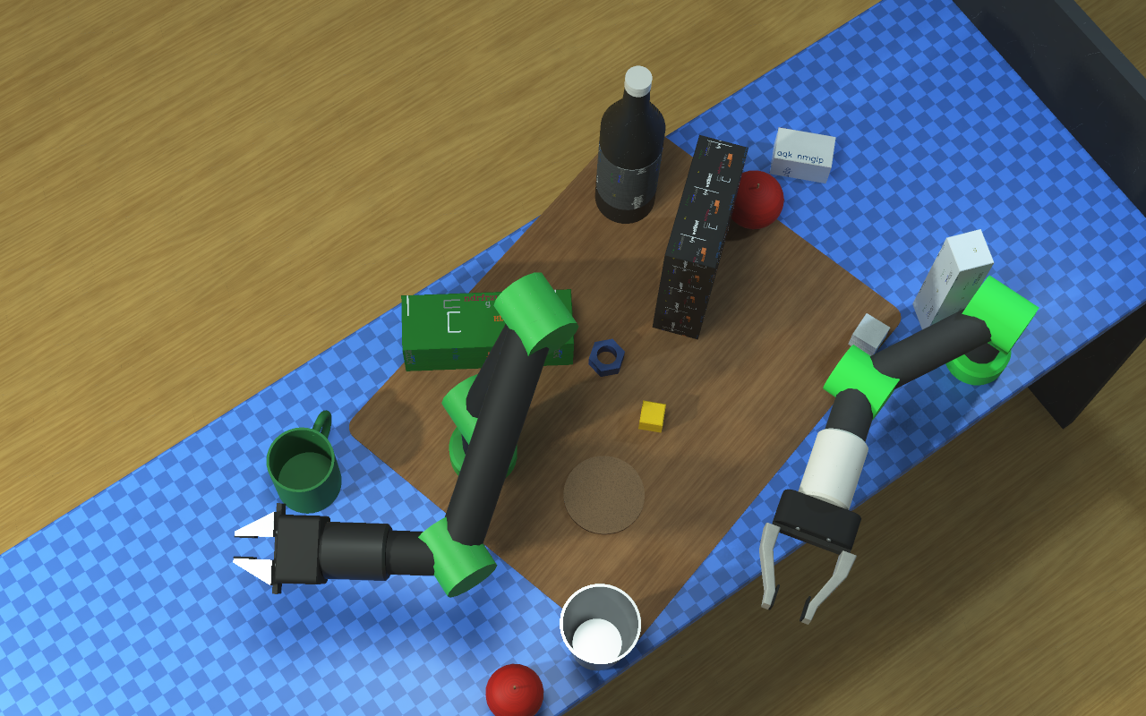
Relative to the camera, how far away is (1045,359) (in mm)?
2245

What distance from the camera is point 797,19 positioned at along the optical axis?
10.208 ft

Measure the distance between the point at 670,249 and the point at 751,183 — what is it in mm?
247

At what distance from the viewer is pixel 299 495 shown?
2.084m

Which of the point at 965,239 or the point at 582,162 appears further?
the point at 582,162

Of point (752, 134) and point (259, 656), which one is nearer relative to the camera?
point (259, 656)

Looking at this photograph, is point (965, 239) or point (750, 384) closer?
point (965, 239)

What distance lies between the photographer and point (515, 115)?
9.953ft

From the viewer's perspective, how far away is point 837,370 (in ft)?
6.451

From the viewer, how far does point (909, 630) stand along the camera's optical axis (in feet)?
8.992

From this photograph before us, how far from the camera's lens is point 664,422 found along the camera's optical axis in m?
2.203

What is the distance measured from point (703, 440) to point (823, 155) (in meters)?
0.396

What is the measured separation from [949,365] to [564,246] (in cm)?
49.4

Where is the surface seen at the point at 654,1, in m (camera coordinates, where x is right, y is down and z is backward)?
(0.138, -0.608, -3.117)

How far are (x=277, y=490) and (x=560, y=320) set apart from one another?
0.465 m

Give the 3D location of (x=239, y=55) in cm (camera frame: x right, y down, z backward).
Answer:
(-55.8, -50.7, -306.1)

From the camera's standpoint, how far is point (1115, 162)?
7.565ft

